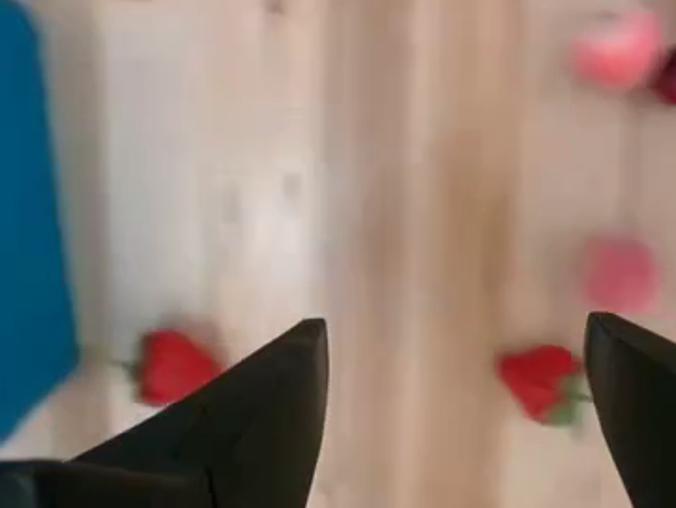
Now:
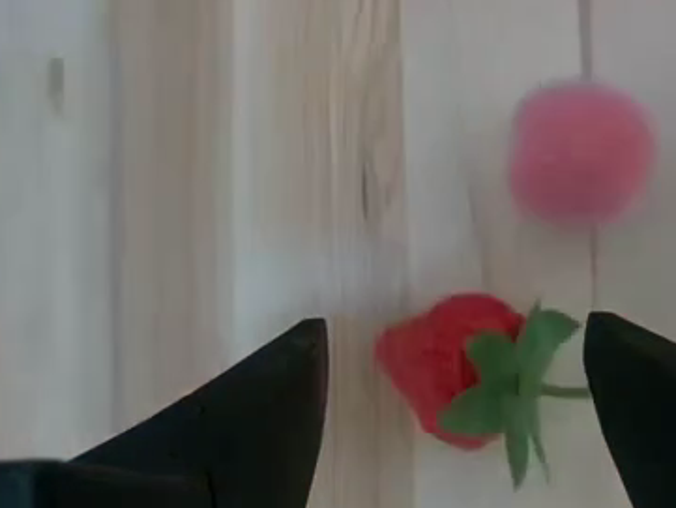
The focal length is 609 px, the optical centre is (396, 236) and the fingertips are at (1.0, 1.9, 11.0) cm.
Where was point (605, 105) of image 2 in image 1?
[632, 249]
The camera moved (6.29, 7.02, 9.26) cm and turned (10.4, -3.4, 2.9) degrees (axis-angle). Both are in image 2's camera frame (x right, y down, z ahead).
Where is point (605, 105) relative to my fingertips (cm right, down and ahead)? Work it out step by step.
Match in image 1: (632, 249)
Lens distortion: small
Without the rotation = (632, 249) rotated by (-10.4, 3.4, -2.9) degrees = (683, 349)
Parallax in y = 349 − 105 = 244 px
Pixels from centre = 349 − 236 = 113 px
Depth = (focal length × move down − pixels from centre × move ahead) ÷ parallax = (609 × 7.02 − 113 × 9.26) ÷ 244 = (4275.18 − 1046.38) ÷ 244 = 3228.8 ÷ 244 = 13.2 cm
Right of the camera = (x − centre x) × depth ÷ focal length = (605 − 396) × 13.2 ÷ 609 = 4.5 cm
Down from the camera = (y − centre y) × depth ÷ focal length = (105 − 236) × 13.2 ÷ 609 = -2.8 cm
Offset = (right, down, depth) − fingertips = (4.5, -2.8, 13.2) − (1.0, 1.9, 11.0) = (3.5, -4.7, 2.2) cm
Between the fingers? no
